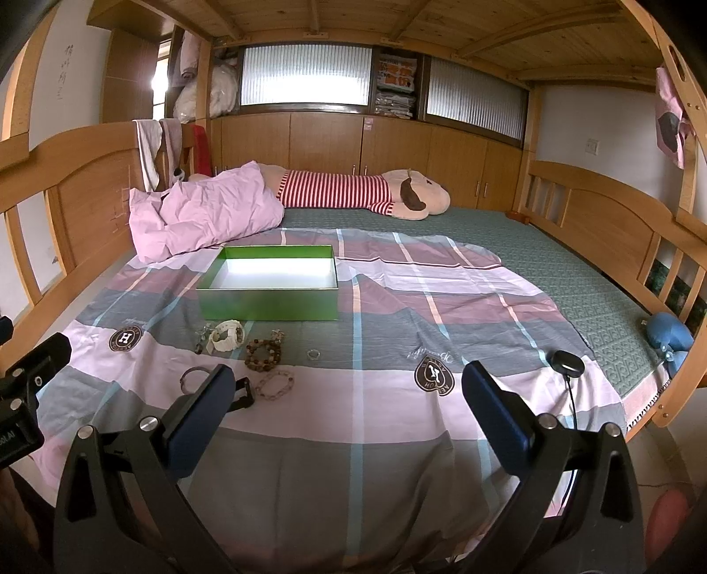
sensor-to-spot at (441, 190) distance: 1226 mm.
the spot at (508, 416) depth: 69 mm.
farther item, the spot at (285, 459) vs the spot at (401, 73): The spot at (401, 73).
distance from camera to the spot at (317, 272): 673 mm.
